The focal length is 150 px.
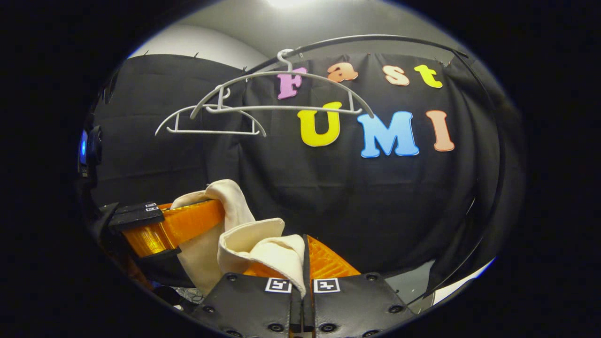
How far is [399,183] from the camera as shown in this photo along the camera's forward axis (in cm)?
66.2

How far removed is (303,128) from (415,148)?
0.68 meters

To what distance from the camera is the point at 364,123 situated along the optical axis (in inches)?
29.58

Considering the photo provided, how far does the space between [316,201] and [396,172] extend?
18.68 inches

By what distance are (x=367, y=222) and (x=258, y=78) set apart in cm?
148.3

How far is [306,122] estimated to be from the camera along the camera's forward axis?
0.89 m

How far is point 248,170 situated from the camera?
1.02m

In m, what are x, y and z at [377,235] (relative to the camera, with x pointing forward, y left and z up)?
(0.695, -0.423, -0.402)

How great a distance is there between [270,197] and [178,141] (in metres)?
0.71

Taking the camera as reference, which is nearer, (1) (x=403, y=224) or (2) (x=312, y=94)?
(1) (x=403, y=224)

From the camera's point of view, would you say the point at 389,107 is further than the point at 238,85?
No

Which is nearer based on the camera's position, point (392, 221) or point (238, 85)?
point (392, 221)

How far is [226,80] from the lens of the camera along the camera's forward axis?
89.4 cm

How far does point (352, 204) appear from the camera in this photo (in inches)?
29.47

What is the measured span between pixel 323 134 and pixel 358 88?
0.42 meters

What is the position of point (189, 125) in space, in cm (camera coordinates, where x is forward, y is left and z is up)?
(69.8, 70.2, 33.7)

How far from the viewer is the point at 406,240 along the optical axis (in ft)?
2.07

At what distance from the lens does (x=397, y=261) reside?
647 mm

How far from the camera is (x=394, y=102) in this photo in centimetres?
66.9

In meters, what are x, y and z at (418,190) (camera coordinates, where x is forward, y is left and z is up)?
(0.620, -0.622, -0.110)

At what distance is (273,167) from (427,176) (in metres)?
0.93
